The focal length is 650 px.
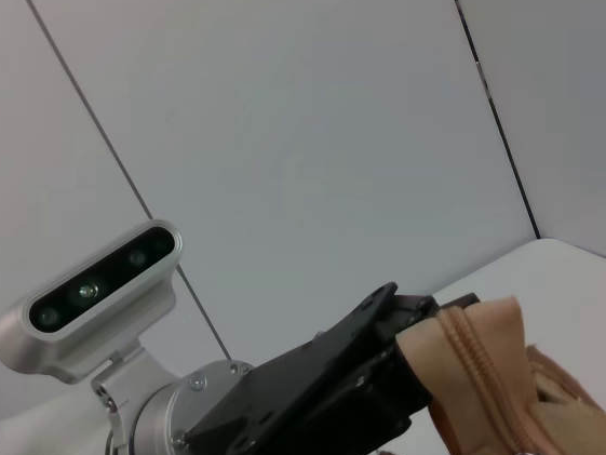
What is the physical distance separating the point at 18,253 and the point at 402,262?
428 mm

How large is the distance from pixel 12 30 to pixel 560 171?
0.582 metres

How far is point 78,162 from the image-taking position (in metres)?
0.670

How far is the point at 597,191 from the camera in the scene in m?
0.684

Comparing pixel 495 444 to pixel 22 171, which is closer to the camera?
pixel 495 444

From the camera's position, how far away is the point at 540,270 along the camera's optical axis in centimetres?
74.2

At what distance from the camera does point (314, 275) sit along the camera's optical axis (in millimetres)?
771

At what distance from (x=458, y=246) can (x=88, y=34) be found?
0.485 metres

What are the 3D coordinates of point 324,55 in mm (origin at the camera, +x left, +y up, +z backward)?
(-23, 185, -704)

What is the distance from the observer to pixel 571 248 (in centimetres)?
76.0

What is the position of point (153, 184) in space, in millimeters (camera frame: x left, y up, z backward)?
(158, 46, -695)

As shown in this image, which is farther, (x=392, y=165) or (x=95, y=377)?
(x=392, y=165)

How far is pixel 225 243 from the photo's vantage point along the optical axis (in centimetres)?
73.2

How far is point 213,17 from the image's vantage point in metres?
0.665

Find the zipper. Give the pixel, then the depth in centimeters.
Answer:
[487, 387], 18.9 centimeters

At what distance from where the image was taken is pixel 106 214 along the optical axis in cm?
69.0

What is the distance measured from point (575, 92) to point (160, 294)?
1.583 ft

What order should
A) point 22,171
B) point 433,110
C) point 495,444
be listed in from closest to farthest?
1. point 495,444
2. point 22,171
3. point 433,110
